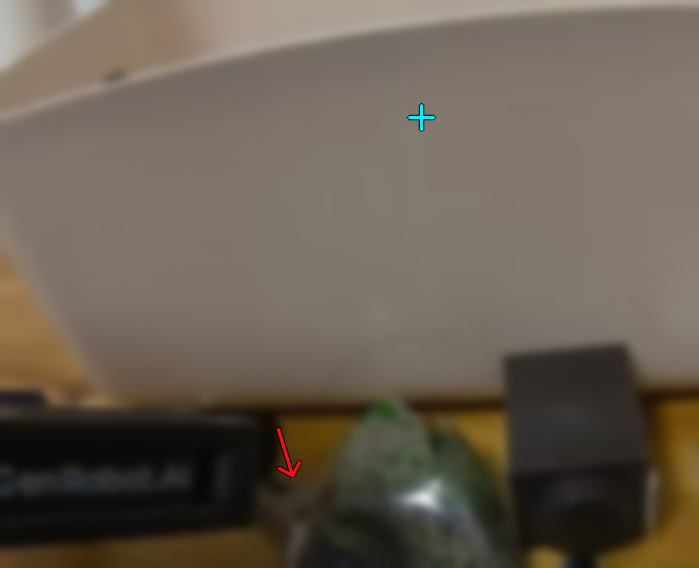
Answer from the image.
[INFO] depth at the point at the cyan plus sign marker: 0.150 metres
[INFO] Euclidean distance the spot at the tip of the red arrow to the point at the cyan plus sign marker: 0.112 metres
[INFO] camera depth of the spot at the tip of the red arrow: 0.211 metres
